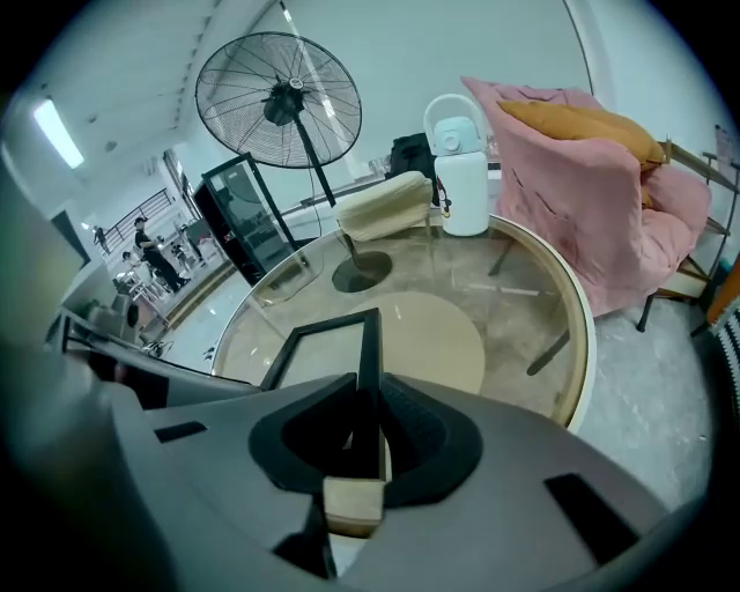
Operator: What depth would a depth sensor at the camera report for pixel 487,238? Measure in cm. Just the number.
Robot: 27.0
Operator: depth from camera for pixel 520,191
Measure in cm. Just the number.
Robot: 38.3
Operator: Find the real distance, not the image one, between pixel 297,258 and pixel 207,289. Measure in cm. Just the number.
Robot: 291.1
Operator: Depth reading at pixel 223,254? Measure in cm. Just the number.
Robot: 265.2
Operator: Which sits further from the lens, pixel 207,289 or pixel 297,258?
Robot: pixel 207,289
